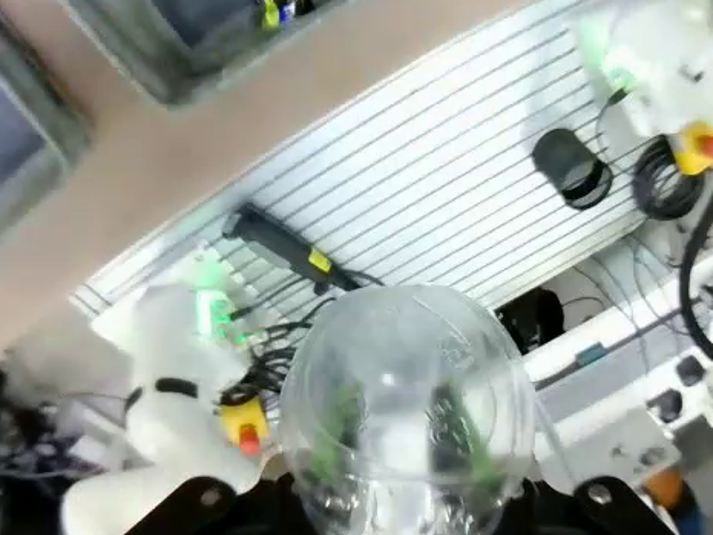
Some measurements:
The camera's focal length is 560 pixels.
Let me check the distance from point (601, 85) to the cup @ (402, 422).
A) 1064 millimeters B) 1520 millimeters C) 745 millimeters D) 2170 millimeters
C

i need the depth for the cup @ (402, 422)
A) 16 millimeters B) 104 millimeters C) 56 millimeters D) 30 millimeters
B

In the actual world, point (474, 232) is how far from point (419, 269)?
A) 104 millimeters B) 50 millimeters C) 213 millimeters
A

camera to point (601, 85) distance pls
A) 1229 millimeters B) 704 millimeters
B

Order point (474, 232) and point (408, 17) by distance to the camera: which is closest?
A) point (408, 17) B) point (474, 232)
A

